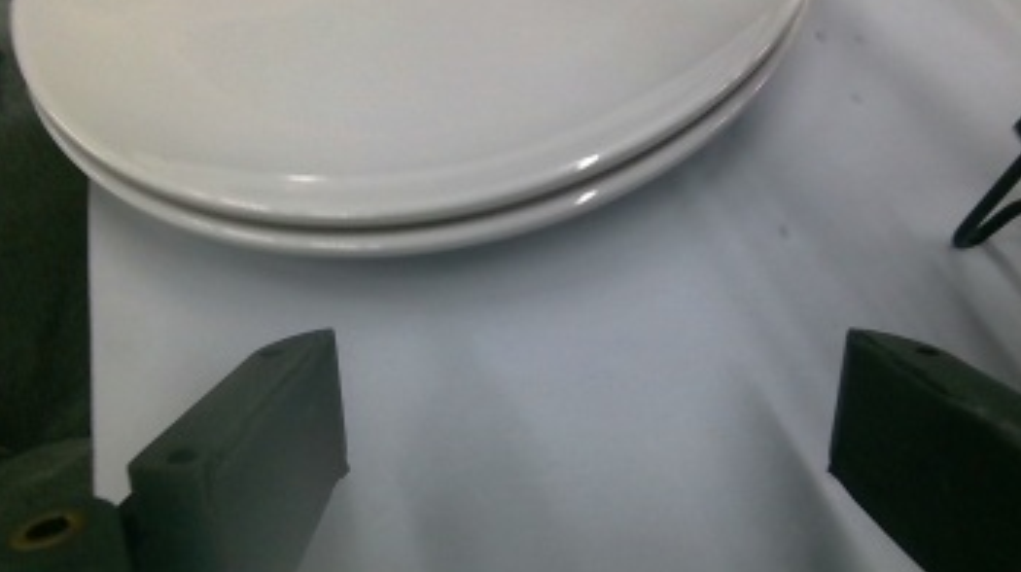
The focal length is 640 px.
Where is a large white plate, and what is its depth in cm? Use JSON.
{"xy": [301, 97], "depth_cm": 15.6}
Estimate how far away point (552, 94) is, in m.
0.144
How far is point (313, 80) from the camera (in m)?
0.158
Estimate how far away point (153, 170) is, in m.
0.125
